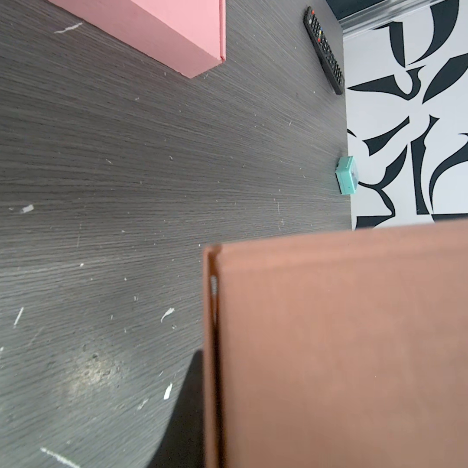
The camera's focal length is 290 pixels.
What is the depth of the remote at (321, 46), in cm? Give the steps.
Real size ≈ 17.6 cm
Edges: (306, 9), (342, 94)
Apparent size = √((342 − 306)² + (94 − 9)²) = 92 px
Depth = focal length × real size / apparent size = 290 × 17.6 / 92 = 55.5 cm
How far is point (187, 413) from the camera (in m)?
0.067
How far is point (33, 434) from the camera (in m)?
0.168
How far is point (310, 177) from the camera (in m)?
0.516
